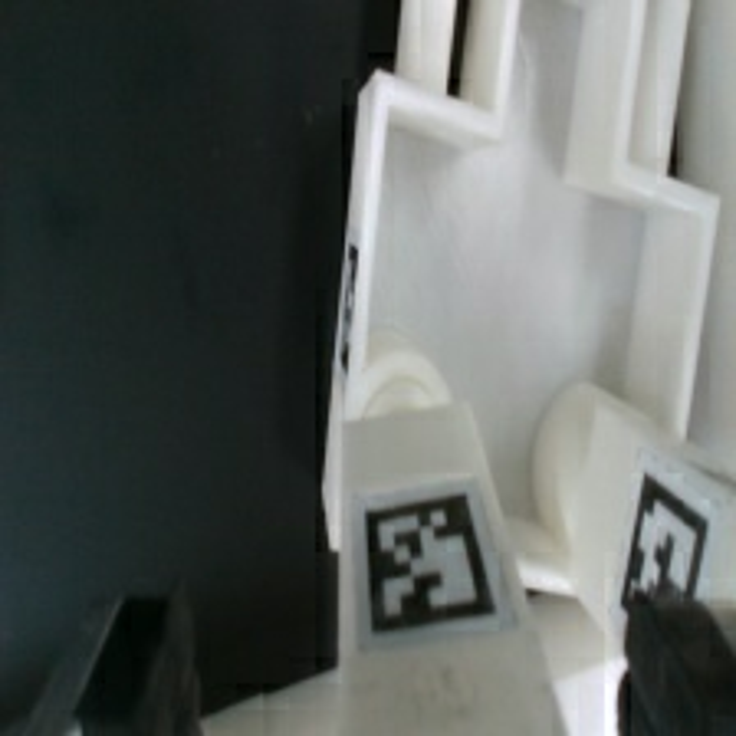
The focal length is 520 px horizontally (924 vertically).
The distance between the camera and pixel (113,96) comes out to 137 millimeters.
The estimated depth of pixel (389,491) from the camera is 95 millimeters.
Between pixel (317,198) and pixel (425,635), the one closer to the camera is pixel (425,635).
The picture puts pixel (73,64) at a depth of 135 millimeters.
